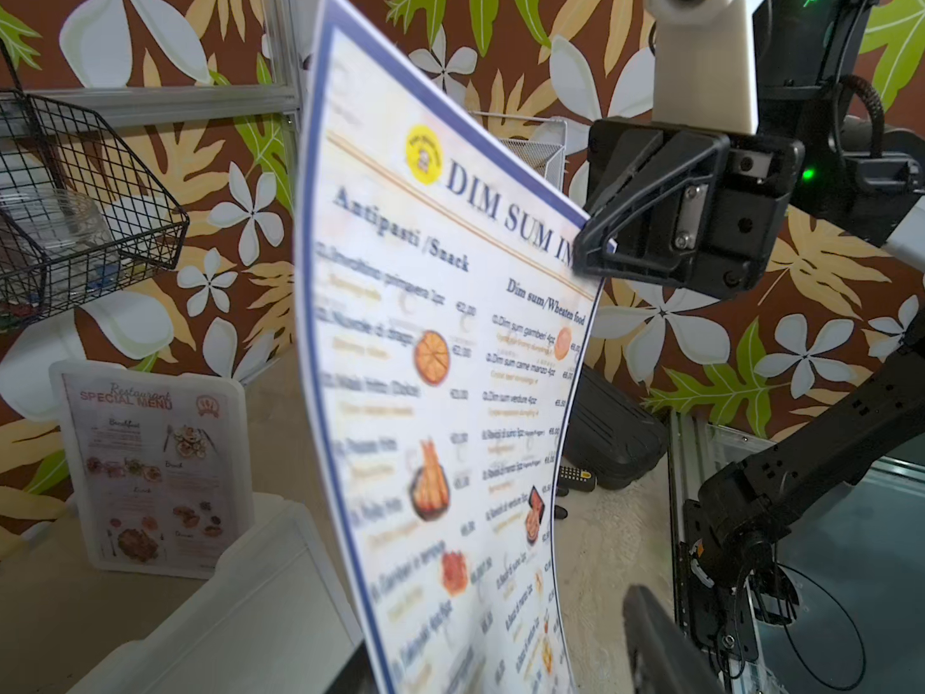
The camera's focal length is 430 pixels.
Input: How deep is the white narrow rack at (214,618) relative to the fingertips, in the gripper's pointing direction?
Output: 10.9 cm.
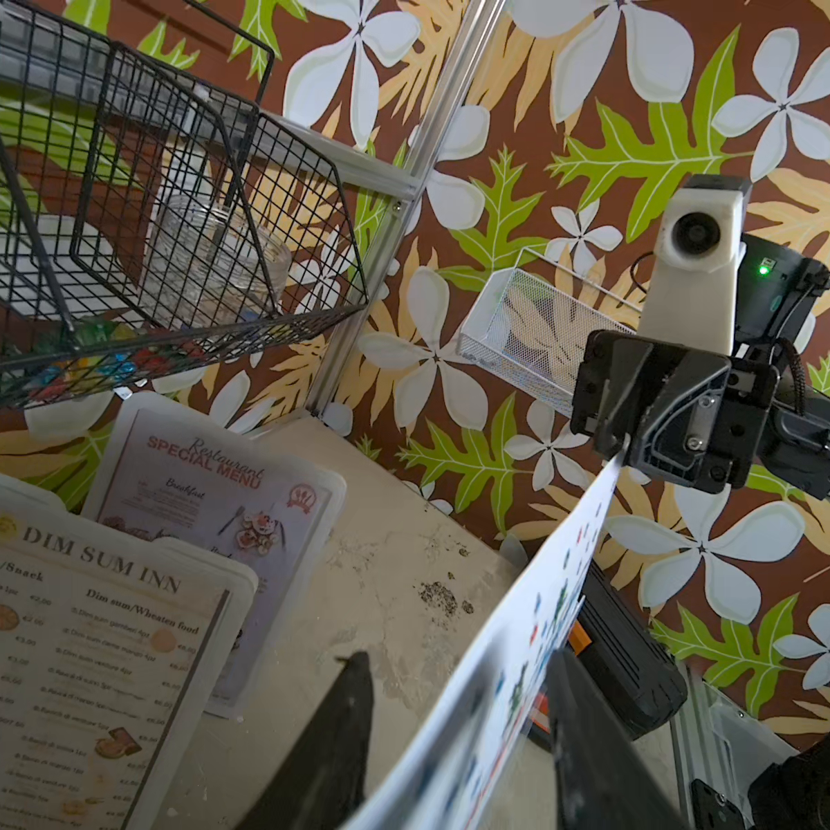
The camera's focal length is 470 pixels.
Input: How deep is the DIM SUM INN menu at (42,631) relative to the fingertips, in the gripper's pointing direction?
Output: 11.0 cm.
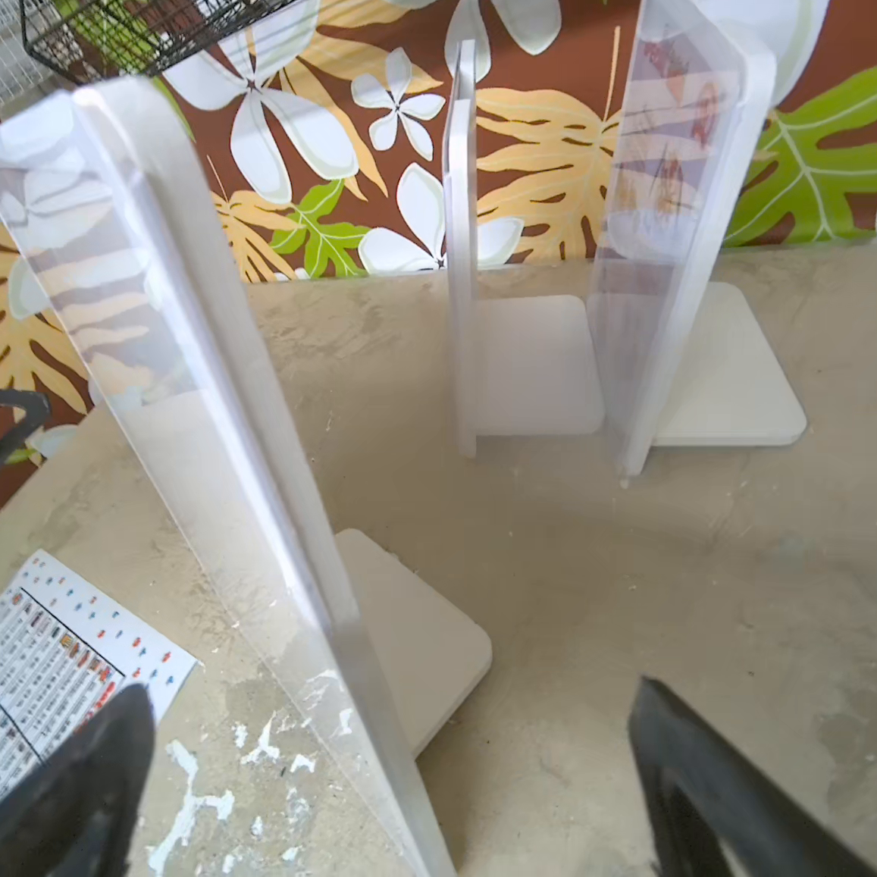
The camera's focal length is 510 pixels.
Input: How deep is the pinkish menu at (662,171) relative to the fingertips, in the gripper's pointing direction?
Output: 21.4 cm.
